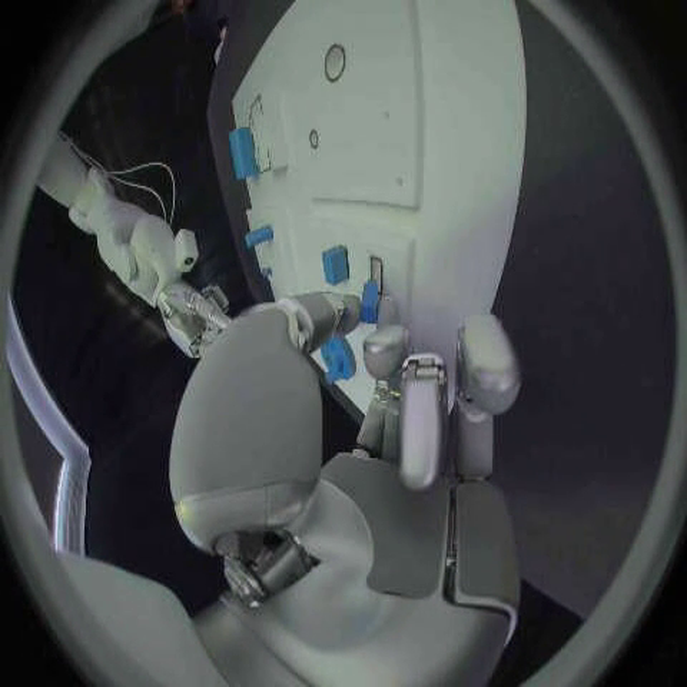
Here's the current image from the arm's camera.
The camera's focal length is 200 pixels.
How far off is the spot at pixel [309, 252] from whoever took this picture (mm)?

The depth is 208 mm.

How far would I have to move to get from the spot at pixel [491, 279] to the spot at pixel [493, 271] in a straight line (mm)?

About 4 mm, straight-line.

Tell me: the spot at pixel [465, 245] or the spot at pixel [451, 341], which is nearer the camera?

the spot at pixel [465, 245]

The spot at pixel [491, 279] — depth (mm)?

It's roughly 88 mm from the lens.

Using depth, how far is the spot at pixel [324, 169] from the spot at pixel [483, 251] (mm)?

Estimated: 128 mm.

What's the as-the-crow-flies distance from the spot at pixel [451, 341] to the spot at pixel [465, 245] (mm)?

Approximately 54 mm.

